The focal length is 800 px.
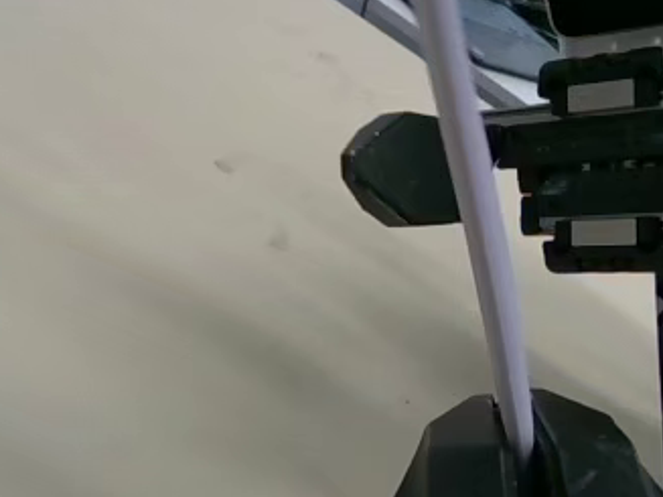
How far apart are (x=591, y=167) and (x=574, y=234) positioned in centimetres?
2.1

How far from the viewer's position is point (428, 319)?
13.61 inches

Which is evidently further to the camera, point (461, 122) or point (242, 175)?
point (242, 175)

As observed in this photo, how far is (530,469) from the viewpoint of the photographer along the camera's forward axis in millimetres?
74

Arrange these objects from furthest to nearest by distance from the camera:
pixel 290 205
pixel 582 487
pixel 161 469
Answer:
pixel 290 205
pixel 161 469
pixel 582 487

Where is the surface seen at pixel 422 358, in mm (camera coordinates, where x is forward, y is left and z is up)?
(321, -36, -45)

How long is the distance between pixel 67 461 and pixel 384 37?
1.741ft

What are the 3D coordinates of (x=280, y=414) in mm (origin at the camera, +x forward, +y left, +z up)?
(258, 17, -54)

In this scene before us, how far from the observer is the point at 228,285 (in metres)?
0.302

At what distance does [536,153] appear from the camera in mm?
237

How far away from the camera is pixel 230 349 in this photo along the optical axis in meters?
0.274

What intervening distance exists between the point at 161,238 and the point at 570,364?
197mm

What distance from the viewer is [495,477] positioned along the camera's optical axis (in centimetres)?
6.9

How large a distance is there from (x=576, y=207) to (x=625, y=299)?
0.937ft

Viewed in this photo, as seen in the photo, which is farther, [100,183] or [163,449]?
[100,183]

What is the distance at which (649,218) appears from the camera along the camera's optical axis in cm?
22.3

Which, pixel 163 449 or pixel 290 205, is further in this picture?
pixel 290 205

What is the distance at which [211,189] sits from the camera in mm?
351

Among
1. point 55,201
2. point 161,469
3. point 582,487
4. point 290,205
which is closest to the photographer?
point 582,487

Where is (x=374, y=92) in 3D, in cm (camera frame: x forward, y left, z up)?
(55.3, -2.9, 10.4)

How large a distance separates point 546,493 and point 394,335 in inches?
10.12

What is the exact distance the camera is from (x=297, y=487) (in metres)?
0.235

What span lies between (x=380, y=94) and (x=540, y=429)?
0.496 metres
